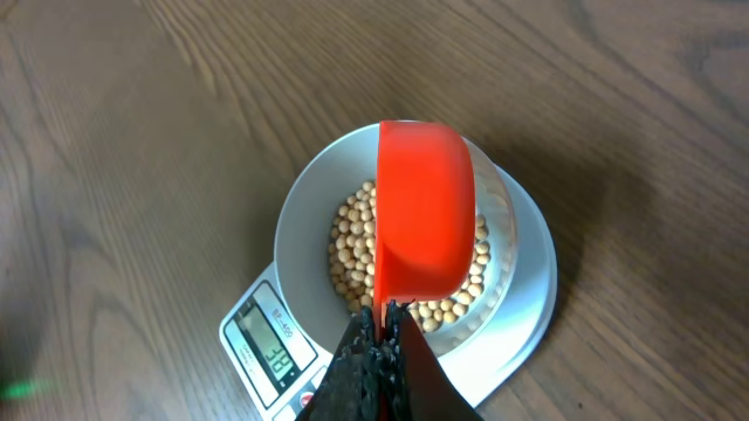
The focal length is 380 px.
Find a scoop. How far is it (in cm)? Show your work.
Position in the image: (425, 168)
Opposite edges: (422, 300), (428, 123)
Apparent size = sqrt((428 - 422)^2 + (300 - 123)^2) = 177 px
True size ≈ 5.0 cm
Distance from the camera = focal length * true size / apparent size = 380 * 5.0 / 177 = 10.7 cm
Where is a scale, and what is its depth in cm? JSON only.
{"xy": [279, 361], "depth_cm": 25.3}
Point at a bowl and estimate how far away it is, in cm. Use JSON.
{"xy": [342, 167], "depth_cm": 21.3}
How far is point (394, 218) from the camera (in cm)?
9.5
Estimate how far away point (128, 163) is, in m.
0.40
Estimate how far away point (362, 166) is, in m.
0.22
